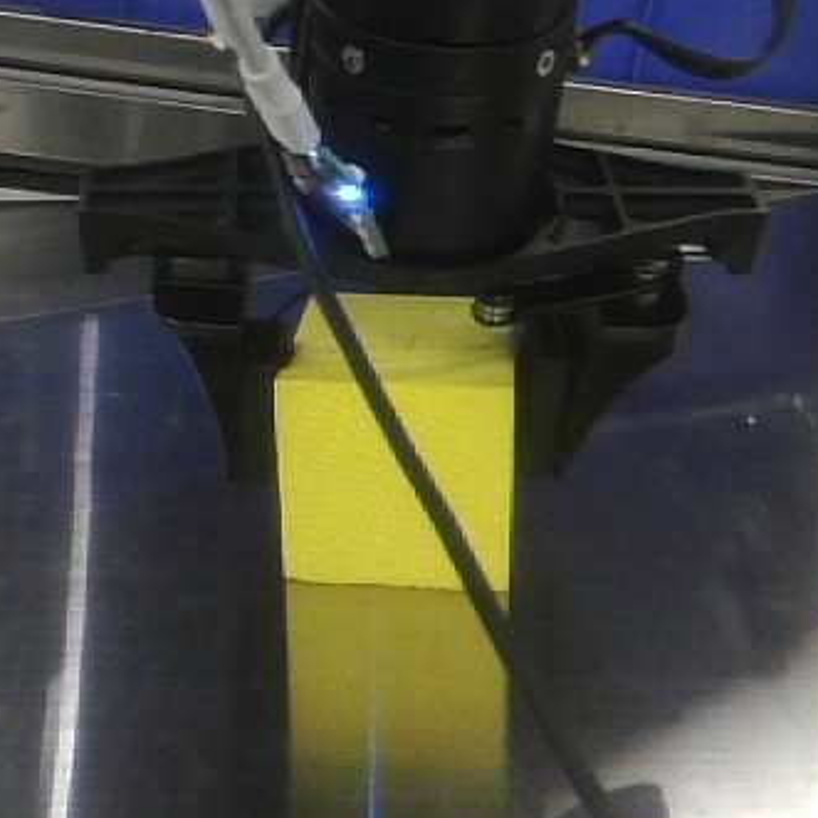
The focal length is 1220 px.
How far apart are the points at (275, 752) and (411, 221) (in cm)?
17.4
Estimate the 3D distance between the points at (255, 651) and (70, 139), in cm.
38.6
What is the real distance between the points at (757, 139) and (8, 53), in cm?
42.6
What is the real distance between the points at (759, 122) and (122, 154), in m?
0.362
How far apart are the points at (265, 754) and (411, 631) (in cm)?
6.6
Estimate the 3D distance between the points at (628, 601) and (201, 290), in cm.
13.6
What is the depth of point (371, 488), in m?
0.313
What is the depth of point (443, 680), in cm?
33.2
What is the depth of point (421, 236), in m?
0.265
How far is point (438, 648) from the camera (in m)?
0.327
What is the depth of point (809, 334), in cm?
76.5
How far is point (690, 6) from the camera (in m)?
0.700
